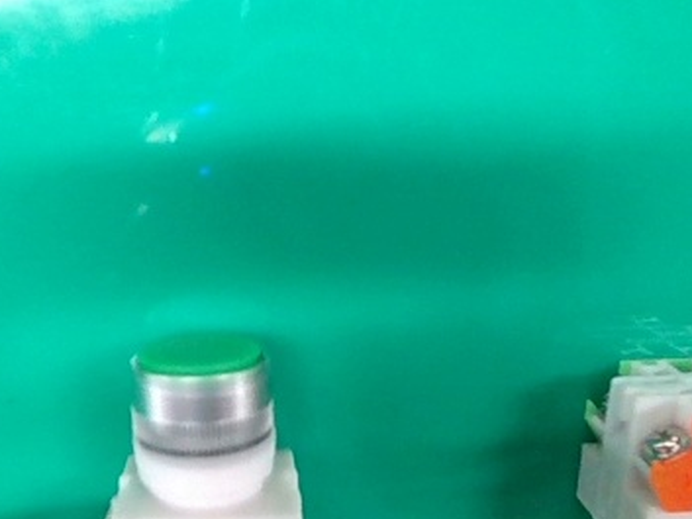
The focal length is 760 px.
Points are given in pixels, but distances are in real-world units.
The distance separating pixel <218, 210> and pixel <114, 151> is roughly 0.02 m.
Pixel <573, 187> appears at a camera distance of 0.16 m.
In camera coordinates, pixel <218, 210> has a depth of 0.15 m.
